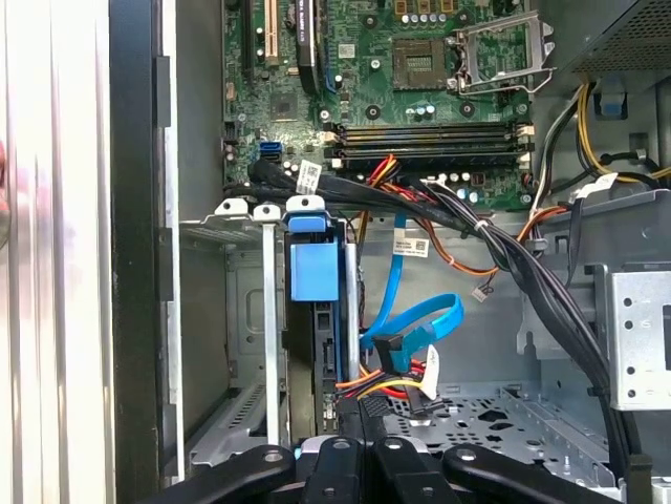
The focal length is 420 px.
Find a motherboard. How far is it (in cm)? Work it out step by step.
Location: (341, 84)
Edges: (224, 105), (528, 105)
Apparent size = 528 − 224 = 304 px
Actual size ≈ 24.2 cm
Distance from the camera = focal length × actual size / apparent size = 420 × 24.2 / 304 = 33.4 cm
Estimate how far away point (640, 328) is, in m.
0.18
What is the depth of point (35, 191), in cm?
35.5
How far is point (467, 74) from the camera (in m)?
0.32
